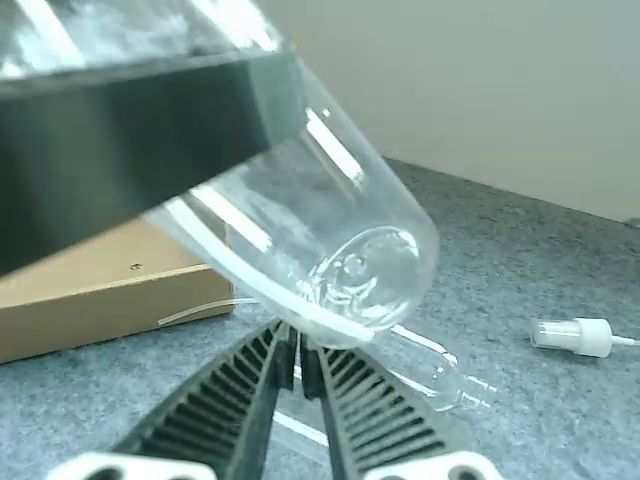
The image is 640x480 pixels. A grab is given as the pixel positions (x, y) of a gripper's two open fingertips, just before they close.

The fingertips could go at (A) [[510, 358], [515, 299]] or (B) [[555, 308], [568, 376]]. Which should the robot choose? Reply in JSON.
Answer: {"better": "B", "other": "misses"}

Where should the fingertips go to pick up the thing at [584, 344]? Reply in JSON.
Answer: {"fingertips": [[563, 319], [572, 365]]}

